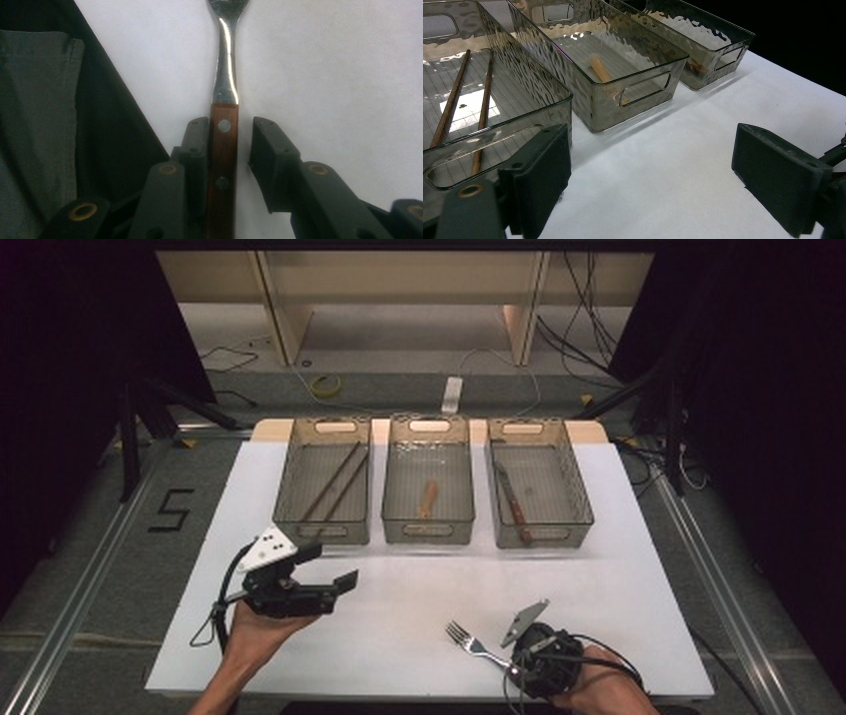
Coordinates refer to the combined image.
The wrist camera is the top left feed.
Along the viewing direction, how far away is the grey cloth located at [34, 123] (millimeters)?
164 millimeters
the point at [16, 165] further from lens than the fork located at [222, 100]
Yes
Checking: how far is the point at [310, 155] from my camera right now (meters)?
0.112 meters
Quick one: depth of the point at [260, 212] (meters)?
0.113 meters
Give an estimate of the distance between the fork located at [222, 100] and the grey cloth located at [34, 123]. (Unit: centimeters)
15.6 centimeters
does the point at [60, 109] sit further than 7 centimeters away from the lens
Yes
